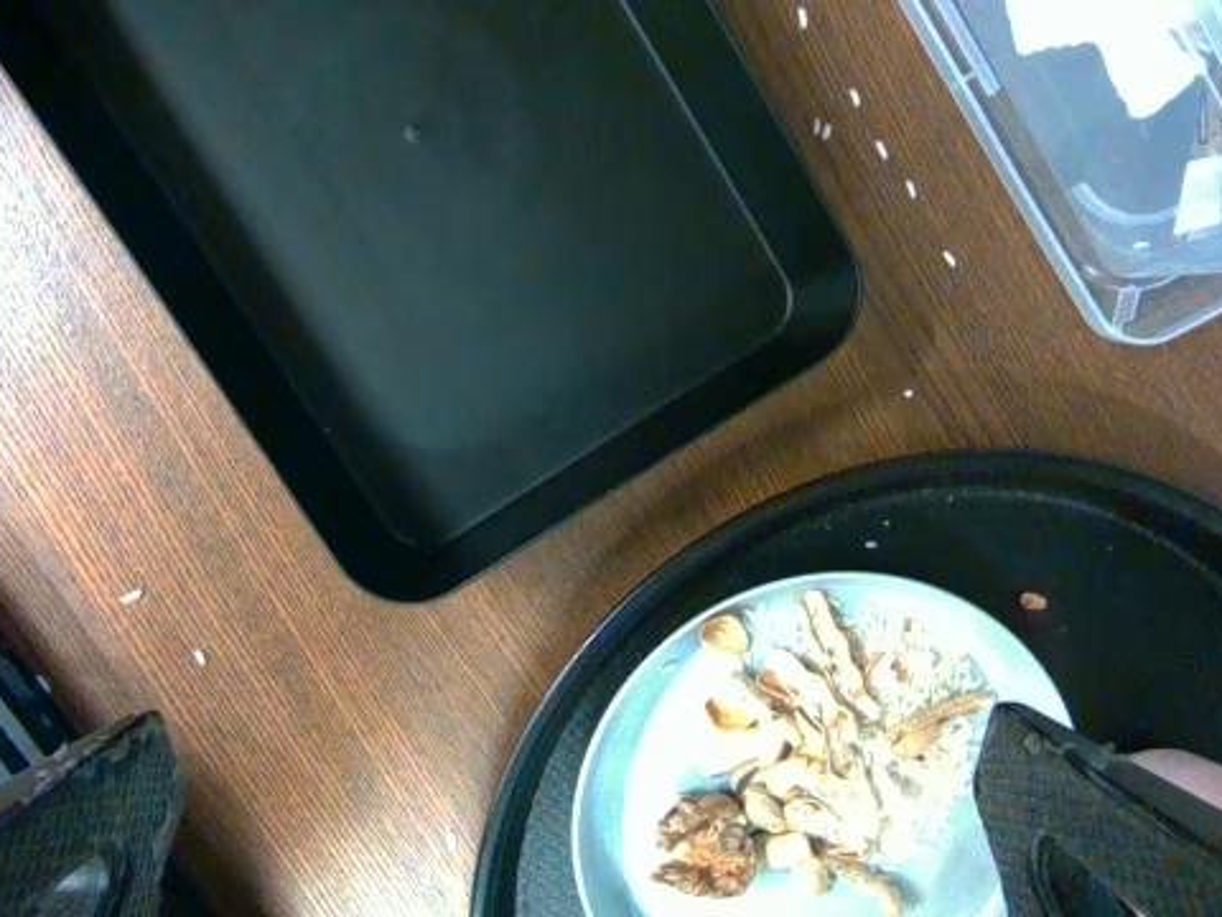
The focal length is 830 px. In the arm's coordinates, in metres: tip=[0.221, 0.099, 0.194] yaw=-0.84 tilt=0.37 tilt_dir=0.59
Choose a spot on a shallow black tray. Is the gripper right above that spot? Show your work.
Shallow black tray: pixel (1202, 653)
Spot straight below the gripper: (550, 512)
Offset right in the image ~ 0.252 m
Offset up in the image ~ -0.057 m
Image right, in the arm's axes = (cos(yaw), sin(yaw)) = (cos(-0.84), sin(-0.84)) = (0.667, -0.745)
Image up, in the arm's axes = (-sin(yaw), cos(yaw)) = (0.745, 0.667)
Move = offset right * image right + offset up * image up = 0.252 * (0.667, -0.745) + (-0.057) * (0.745, 0.667) = (0.126, -0.226) m
New position = tip + move = (0.221, 0.099) + (0.126, -0.226) = (0.347, -0.127) m
Length of the move = sqrt(0.126**2 + (-0.226)**2) = 0.259 m
Lined up (within 0.02 m)? 0.259 >= 0.02, so no
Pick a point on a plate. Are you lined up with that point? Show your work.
Plate: pixel (642, 767)
Spot straight below the gripper: (550, 512)
Offset right in the image ~ 0.034 m
Offset up in the image ~ -0.095 m
Image right, in the arm's axes = (cos(yaw), sin(yaw)) = (cos(-0.84), sin(-0.84)) = (0.667, -0.745)
Image up, in the arm's axes = (-sin(yaw), cos(yaw)) = (0.745, 0.667)
Move = offset right * image right + offset up * image up = 0.034 * (0.667, -0.745) + (-0.095) * (0.745, 0.667) = (-0.048, -0.089) m
New position = tip + move = (0.221, 0.099) + (-0.048, -0.089) = (0.173, 0.010) m
Length of the move = sqrt((-0.048)**2 + (-0.089)**2) = 0.101 m
Lined up (within 0.02 m)? 0.101 >= 0.02, so no
